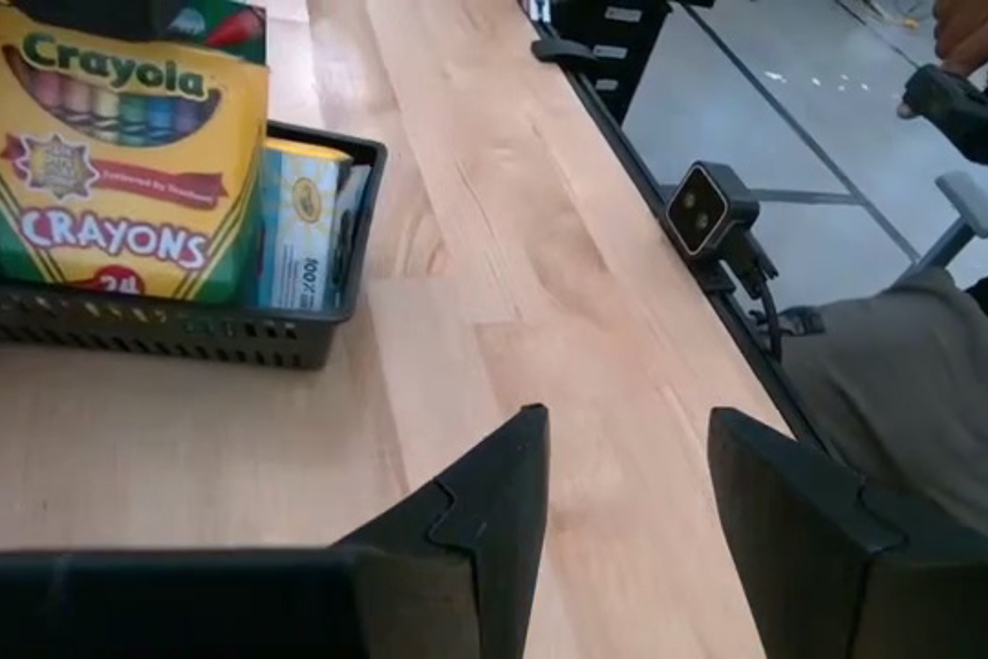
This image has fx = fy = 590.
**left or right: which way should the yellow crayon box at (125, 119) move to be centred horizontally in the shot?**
right

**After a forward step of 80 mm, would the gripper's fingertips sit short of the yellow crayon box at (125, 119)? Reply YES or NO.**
YES

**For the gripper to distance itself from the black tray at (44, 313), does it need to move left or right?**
right

